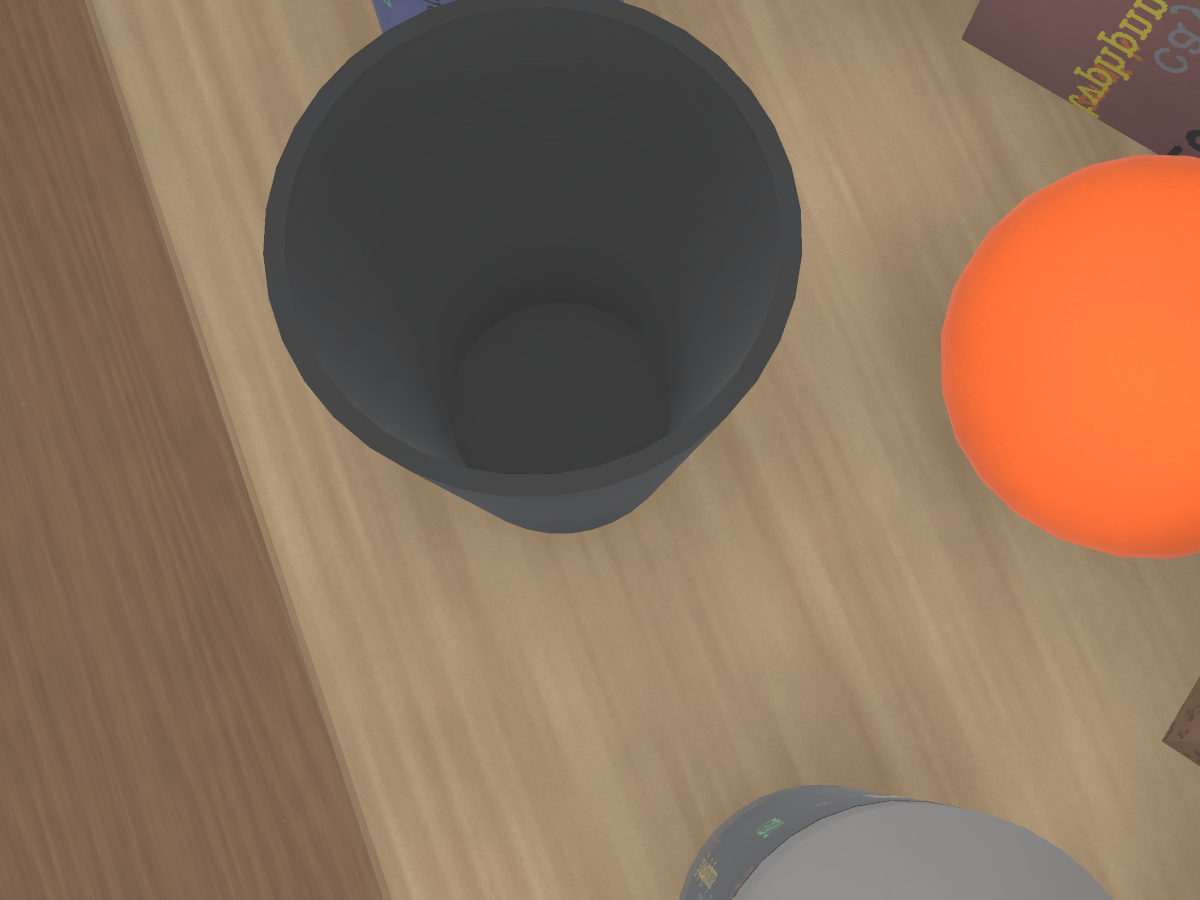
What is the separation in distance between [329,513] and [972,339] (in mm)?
137

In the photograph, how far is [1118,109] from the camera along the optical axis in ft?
0.98

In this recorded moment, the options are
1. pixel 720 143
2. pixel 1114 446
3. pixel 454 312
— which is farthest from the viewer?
pixel 454 312

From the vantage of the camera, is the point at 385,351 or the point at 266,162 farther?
the point at 266,162

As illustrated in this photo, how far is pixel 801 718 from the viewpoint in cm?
28.0

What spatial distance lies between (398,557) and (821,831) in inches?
5.18

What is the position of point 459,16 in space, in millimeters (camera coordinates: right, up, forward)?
(-21, 63, 198)

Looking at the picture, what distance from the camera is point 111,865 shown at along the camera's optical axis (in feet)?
3.57

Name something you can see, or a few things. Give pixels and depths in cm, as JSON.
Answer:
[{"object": "cup", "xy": [534, 252], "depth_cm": 27.2}]

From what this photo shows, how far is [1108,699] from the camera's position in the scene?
280 mm

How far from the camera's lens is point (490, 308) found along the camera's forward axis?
0.29 metres

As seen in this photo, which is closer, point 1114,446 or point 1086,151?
point 1114,446

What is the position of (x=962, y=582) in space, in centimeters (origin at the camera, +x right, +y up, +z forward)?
(7.6, -2.8, 28.6)

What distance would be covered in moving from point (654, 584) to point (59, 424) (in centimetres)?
100.1

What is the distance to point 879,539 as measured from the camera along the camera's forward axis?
288mm

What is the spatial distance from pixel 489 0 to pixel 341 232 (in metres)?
0.04

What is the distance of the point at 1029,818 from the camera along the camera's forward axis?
275 millimetres

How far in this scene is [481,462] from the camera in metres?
0.29
